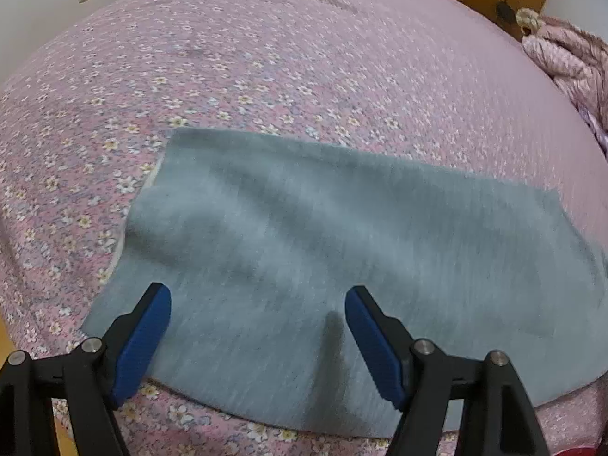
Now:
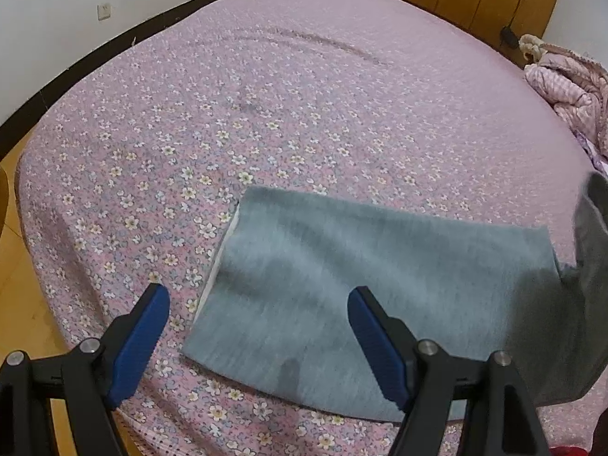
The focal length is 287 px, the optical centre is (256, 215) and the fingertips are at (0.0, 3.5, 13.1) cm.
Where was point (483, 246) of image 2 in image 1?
[488, 203]
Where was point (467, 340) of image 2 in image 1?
[472, 323]
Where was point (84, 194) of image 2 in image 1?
[15, 158]
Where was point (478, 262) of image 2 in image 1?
[483, 223]
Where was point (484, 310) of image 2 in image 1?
[494, 285]
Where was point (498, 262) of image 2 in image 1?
[508, 225]
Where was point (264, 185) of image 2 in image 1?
[198, 128]
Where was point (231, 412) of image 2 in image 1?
[146, 413]
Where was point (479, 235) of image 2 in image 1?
[482, 188]
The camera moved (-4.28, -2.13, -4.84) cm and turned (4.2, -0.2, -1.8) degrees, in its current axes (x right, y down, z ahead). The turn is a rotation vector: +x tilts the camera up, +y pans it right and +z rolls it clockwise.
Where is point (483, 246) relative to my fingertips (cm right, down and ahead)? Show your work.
In image 1: (488, 203)
Lens distortion: too large to triangulate
Depth ≈ 21.3 cm
Right of the camera ≈ 22.1 cm
Down from the camera ≈ 3.1 cm
From the fingertips = (right, down, depth) − fingertips = (22.1, 3.1, 21.3) − (0.0, 3.5, 13.1) = (22.1, -0.4, 8.2) cm
Between the fingers? no
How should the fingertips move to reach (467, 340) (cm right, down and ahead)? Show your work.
In image 1: (472, 323)
Lens distortion: too large to triangulate
Depth ≈ 17.4 cm
Right of the camera ≈ 17.6 cm
Down from the camera ≈ 10.4 cm
From the fingertips = (right, down, depth) − fingertips = (17.6, 10.4, 17.4) − (0.0, 3.5, 13.1) = (17.6, 6.9, 4.3) cm
Between the fingers? no
